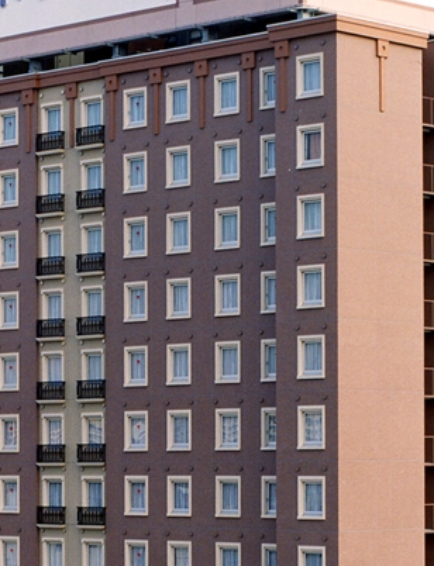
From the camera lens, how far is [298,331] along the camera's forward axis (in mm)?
72302

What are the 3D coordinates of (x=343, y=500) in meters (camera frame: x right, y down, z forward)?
(4.91, 8.47, 70.76)

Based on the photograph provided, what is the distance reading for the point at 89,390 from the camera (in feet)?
261

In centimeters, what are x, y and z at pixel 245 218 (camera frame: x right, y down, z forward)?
(118, -262, 7500)

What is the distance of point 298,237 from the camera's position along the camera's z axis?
72536 mm

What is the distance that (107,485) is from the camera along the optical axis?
3088 inches

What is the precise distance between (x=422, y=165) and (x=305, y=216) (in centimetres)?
599

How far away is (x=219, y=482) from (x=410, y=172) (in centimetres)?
1490

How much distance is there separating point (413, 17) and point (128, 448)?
21917 mm

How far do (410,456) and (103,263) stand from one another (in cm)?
1604

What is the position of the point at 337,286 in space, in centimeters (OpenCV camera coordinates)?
(469, 14, 7125)

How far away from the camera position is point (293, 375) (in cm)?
7222

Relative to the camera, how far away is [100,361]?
3131 inches

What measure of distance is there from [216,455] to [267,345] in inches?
203

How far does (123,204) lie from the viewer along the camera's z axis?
259 feet

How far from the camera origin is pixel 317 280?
72.0 metres

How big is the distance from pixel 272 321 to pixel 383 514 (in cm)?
897

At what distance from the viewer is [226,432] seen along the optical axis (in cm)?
7512
